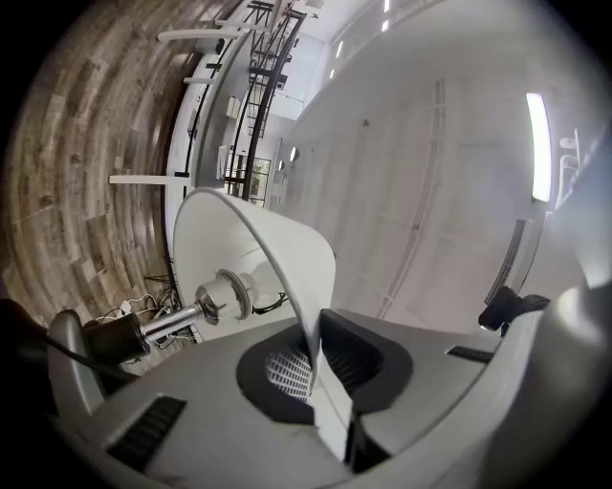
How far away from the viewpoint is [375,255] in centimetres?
259.7

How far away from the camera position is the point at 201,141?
0.61 meters

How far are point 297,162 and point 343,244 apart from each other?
3646 millimetres

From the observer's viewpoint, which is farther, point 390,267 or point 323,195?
point 323,195

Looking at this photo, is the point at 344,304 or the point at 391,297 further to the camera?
the point at 344,304

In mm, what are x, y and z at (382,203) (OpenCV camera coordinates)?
(1327, -726, 2432)

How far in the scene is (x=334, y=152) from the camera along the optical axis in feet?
11.08

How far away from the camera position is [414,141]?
1.75m

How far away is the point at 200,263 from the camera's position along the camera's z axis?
0.15m

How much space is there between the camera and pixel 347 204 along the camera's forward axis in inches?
124.44

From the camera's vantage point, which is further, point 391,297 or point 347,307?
point 347,307

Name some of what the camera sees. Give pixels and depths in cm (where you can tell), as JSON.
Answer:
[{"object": "bulb", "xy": [251, 286], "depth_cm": 14.1}, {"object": "white shade", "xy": [258, 248]}]

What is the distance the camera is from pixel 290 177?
5.29 m

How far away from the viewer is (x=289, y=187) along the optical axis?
527.8 cm

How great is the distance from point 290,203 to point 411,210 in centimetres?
419.4

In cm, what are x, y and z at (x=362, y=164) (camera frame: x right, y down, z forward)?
(111.6, -165.0, 269.8)

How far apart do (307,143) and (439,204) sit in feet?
14.48

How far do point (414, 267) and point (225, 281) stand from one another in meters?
2.55
